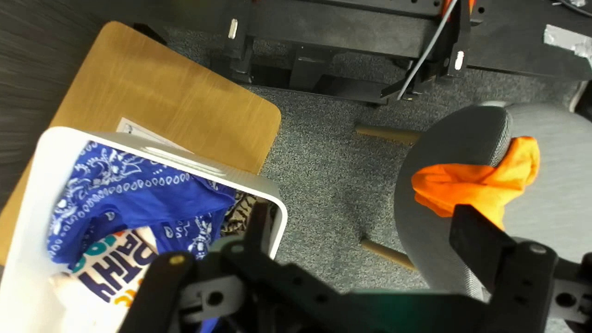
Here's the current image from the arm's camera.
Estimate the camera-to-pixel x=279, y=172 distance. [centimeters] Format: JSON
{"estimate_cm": 122.0}
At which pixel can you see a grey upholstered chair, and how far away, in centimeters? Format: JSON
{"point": [443, 143], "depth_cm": 64.4}
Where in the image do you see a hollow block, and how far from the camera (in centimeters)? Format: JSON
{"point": null, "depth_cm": null}
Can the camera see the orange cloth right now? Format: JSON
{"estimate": true}
